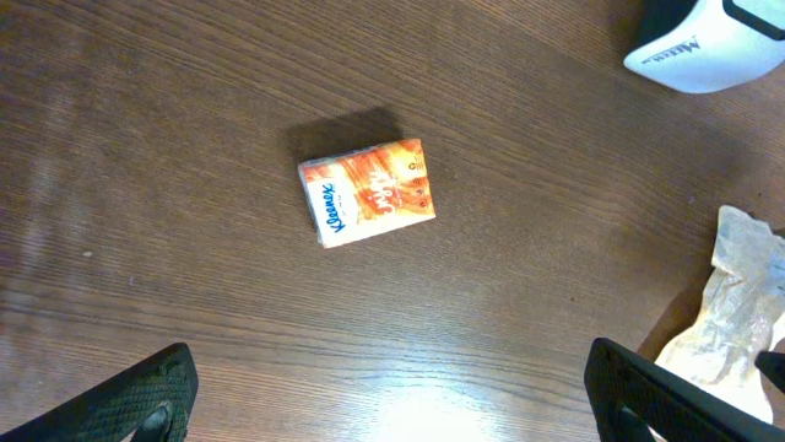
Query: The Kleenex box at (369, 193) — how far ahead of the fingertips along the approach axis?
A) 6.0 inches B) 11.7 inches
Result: A)
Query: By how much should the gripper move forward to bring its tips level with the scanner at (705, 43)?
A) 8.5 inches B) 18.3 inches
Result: A)
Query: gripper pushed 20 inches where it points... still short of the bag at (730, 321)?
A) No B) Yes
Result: A)
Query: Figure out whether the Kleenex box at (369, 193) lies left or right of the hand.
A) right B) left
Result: B)
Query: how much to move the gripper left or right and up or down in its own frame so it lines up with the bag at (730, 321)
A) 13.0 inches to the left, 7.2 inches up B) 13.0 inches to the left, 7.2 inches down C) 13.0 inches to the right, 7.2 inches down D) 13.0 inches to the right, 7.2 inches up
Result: C)
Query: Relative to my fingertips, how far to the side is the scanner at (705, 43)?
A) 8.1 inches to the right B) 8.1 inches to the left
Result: A)
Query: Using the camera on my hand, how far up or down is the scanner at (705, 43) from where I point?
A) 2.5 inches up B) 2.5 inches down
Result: A)
